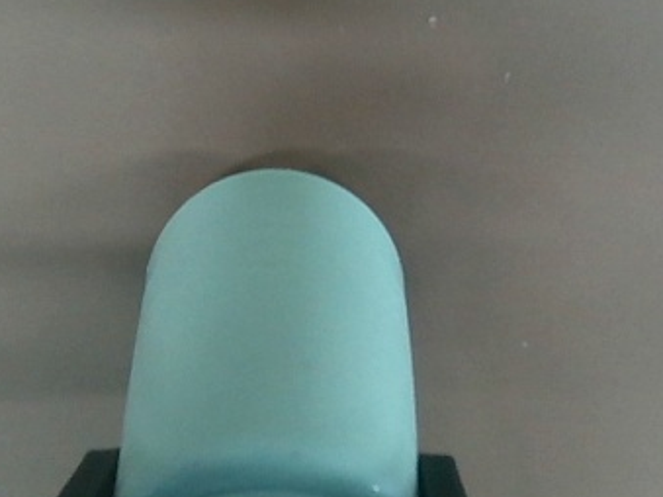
Comparing how far the surface at (634, 419) and the surface at (345, 22) are from the camera, the farther is the surface at (634, 419).
The estimated depth of the surface at (370, 494) from the camera is 0.125 meters.
Between the surface at (135, 290) and the surface at (231, 452), the greater distance from the camera belongs to the surface at (135, 290).
Looking through the camera, the surface at (171, 398) is about 0.136 meters away.
The segment joining the surface at (208, 14) and the surface at (231, 452) has a length of 0.112 meters.
From the viewpoint of this photo, the surface at (208, 14) is 0.186 meters away.
